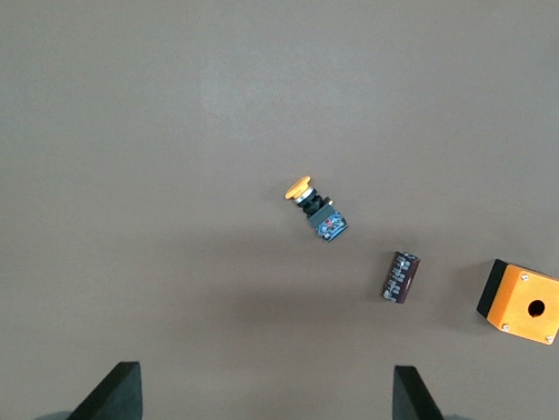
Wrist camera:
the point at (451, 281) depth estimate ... 55 centimetres
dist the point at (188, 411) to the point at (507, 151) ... 54 centimetres
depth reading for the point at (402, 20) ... 51 centimetres
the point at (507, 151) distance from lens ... 53 centimetres
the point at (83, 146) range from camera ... 54 centimetres
